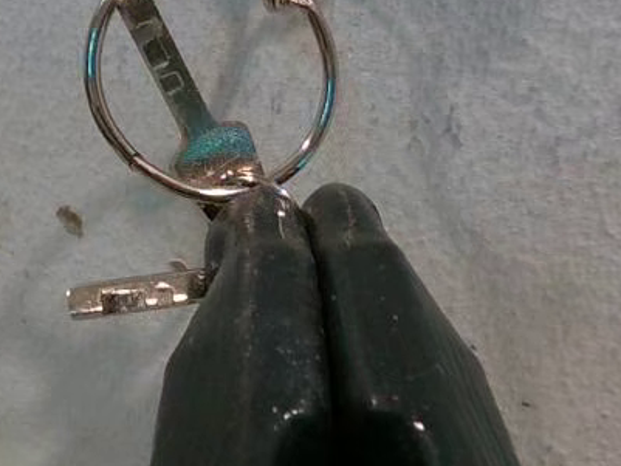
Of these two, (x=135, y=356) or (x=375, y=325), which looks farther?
(x=135, y=356)

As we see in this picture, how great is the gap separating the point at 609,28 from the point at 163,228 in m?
0.093

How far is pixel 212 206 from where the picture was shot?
0.129 metres

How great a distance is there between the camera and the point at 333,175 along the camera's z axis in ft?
0.402

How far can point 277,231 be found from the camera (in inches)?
3.88

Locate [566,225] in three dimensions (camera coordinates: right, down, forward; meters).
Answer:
(0.045, -0.002, 0.116)

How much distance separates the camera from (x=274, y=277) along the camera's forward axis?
0.245 ft

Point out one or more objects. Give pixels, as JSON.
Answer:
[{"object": "metal key ring", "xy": [211, 71]}]

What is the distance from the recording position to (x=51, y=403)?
173 millimetres

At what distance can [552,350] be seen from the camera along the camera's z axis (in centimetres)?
12.5

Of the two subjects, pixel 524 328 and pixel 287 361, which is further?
pixel 524 328

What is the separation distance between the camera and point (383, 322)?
0.068 meters

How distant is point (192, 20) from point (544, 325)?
3.54 inches

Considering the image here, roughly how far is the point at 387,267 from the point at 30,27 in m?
0.103

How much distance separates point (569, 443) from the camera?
0.130m

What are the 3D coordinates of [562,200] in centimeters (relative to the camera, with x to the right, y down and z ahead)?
(4.4, -0.6, 11.5)

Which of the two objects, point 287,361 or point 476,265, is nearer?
point 287,361
